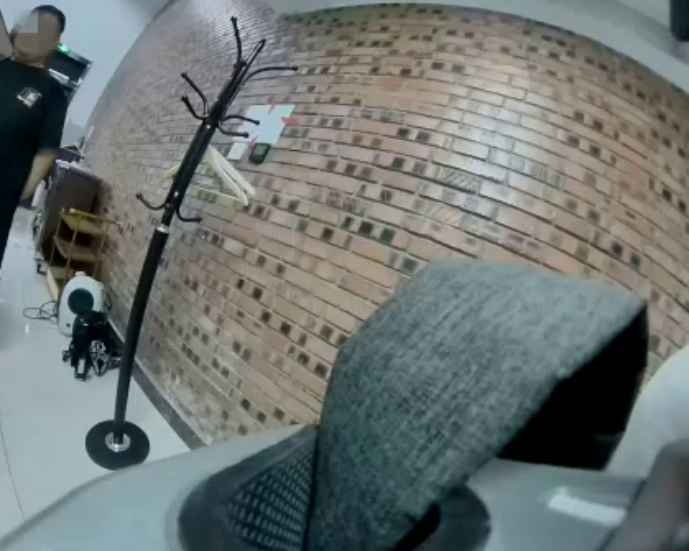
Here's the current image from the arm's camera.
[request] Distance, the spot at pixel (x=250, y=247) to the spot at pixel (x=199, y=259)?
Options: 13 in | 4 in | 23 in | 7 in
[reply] 13 in
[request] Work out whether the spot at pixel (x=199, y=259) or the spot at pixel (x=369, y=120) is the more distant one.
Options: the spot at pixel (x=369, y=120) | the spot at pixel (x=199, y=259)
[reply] the spot at pixel (x=199, y=259)
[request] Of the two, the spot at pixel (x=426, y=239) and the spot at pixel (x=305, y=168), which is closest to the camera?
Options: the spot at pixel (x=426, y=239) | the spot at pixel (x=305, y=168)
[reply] the spot at pixel (x=426, y=239)
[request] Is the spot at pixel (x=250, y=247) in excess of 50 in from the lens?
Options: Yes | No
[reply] No
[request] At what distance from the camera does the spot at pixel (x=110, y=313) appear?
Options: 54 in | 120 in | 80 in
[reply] 54 in
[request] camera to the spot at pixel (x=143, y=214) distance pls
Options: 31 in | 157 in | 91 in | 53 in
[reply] 53 in
